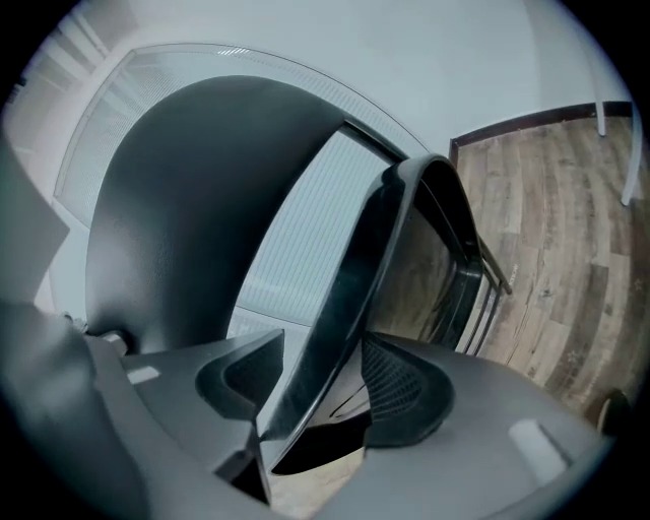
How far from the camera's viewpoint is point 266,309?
575mm

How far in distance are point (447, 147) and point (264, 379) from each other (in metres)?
1.291

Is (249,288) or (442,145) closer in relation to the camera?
(249,288)

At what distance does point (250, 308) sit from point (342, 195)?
1.885ft

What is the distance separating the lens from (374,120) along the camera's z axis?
0.541 m

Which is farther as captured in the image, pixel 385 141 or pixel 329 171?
pixel 329 171

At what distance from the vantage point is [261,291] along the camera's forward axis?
1.835 ft

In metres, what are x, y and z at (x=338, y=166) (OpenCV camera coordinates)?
(0.060, -0.359, 0.544)

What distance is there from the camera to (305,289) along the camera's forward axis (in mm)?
602

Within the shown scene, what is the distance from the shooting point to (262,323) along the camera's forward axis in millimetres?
581

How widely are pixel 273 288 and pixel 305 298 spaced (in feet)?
0.432

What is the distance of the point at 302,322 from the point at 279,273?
0.237 metres

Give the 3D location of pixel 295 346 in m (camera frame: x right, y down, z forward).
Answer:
(-0.129, 0.407, 0.638)

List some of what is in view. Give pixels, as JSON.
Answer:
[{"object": "thin black seat panel", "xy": [335, 306]}]

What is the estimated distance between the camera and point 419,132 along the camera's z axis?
0.606 metres

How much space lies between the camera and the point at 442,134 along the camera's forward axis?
65.9 cm

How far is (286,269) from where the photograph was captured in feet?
1.863
